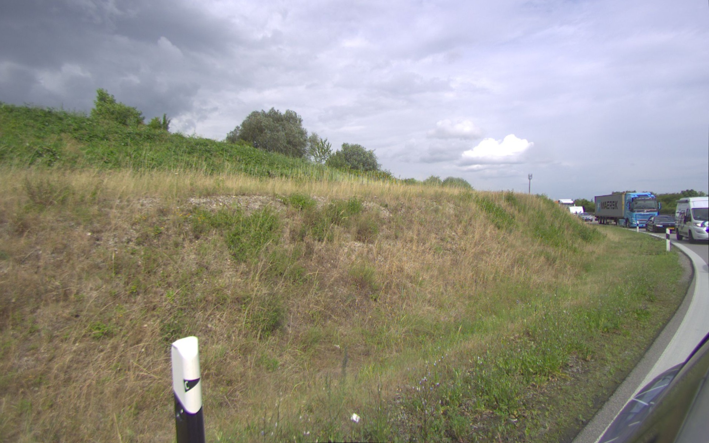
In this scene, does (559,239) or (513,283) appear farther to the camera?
(559,239)

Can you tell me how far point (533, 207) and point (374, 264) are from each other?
56.6ft

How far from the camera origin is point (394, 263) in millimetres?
7775

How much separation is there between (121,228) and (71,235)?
62cm

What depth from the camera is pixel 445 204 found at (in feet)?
42.1

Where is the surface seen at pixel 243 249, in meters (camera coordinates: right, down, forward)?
(-1.80, 0.53, 6.21)

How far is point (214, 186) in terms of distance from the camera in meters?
8.30

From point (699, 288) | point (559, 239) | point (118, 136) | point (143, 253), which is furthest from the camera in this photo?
point (118, 136)

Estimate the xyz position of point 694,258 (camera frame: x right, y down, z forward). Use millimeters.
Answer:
(12920, 1471, 13724)

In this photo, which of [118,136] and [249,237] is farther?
[118,136]

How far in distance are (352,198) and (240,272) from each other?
439 centimetres

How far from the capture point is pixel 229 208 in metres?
7.09

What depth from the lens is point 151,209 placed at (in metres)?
6.26

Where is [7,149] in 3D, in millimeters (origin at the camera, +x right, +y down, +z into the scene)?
(-10079, -1920, 10787)

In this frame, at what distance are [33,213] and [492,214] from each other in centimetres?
1378

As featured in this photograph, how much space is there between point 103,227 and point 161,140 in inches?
669

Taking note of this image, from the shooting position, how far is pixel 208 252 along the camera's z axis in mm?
5791

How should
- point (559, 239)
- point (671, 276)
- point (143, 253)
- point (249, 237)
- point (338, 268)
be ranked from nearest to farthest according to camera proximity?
1. point (143, 253)
2. point (249, 237)
3. point (338, 268)
4. point (671, 276)
5. point (559, 239)

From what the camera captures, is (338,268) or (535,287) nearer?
(338,268)

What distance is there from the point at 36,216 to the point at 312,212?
4.55m

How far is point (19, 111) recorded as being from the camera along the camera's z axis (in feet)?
55.3

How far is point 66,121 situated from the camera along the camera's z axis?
17.4m

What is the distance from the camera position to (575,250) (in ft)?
47.9
